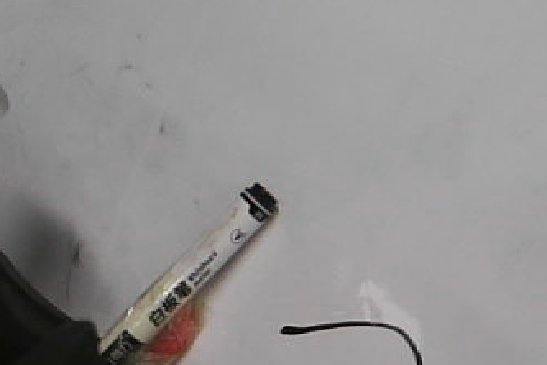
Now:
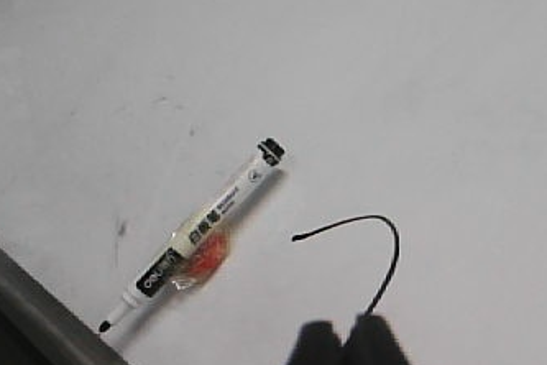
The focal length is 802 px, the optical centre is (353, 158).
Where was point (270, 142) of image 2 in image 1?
[257, 188]
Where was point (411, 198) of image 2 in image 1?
[444, 310]
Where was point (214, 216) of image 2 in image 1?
[184, 289]
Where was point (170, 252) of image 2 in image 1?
[124, 337]
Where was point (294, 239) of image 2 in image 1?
[285, 331]
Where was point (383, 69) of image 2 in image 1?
[415, 87]
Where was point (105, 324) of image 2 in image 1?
out of view
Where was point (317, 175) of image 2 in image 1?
[319, 237]
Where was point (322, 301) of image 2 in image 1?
out of view
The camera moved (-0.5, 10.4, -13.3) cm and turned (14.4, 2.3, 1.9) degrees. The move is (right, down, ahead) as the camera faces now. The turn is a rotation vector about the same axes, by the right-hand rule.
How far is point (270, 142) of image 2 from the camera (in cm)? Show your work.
Match in image 1: (257, 188)
Lens distortion: small
Without the rotation = (257, 188) rotated by (-14.4, -2.3, -1.9) degrees = (224, 401)
Disparity in y = 401 − 142 = 259 px
Pixels from centre = 401 − 158 = 243 px
Depth = (focal length × move down − pixels from centre × move ahead) ÷ disparity = (802 × 10.4 − 243 × (-13.3)) ÷ 259 = (8340.8 − (-3231.9)) ÷ 259 = 11572.7 ÷ 259 = 44.7 cm
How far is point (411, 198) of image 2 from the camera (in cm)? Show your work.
Match in image 1: (444, 310)
Lens distortion: small
Without the rotation = (444, 310) rotated by (-14.4, -2.3, -1.9) degrees = (427, 530)
Disparity in y = 530 − 198 = 332 px
Pixels from centre = 530 − 158 = 372 px
Depth = (focal length × move down − pixels from centre × move ahead) ÷ disparity = (802 × 10.4 − 372 × (-13.3)) ÷ 332 = (8340.8 − (-4947.6)) ÷ 332 = 13288.4 ÷ 332 = 40.0 cm
